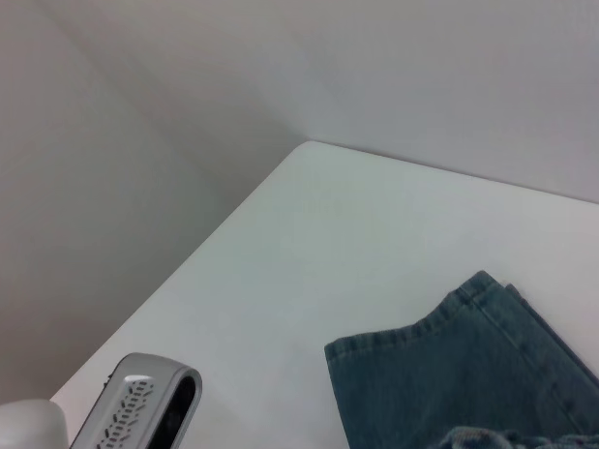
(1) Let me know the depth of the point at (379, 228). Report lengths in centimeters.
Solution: 68.2 centimeters
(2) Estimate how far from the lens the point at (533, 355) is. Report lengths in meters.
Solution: 0.467 meters
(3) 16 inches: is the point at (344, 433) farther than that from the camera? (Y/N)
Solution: Y
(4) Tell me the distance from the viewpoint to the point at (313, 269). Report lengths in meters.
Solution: 0.702 meters
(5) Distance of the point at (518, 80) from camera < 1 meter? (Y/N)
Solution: Y
